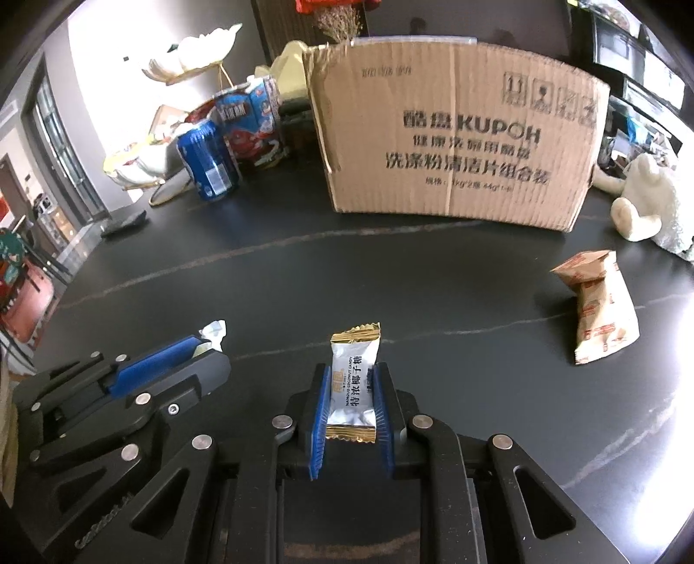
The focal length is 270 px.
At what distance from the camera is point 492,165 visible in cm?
16.4

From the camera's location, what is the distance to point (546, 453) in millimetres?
100

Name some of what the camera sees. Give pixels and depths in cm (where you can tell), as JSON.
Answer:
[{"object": "brown snack bag", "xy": [597, 308]}, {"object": "white plush toy", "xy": [646, 204]}, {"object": "cardboard box", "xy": [456, 139], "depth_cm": 15.7}]

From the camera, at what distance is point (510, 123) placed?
0.132 m

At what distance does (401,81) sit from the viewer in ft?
0.431

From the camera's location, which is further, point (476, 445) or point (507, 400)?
point (507, 400)

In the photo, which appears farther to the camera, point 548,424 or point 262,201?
point 262,201

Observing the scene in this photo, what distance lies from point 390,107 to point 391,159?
0.044m

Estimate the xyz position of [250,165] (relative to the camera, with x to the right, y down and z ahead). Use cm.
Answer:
(-15.1, -19.8, 34.3)

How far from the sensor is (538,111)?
0.379ft

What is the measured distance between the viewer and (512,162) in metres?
0.156

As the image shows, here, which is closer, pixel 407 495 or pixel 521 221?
pixel 407 495

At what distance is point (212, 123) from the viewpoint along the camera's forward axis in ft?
0.842

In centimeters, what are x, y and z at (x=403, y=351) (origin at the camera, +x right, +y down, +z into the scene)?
(3.1, 3.2, 15.6)

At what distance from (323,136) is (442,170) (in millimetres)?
95

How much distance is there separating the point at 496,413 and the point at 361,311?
0.107m

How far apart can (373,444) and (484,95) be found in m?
0.225

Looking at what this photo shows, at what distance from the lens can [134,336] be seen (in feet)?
0.644
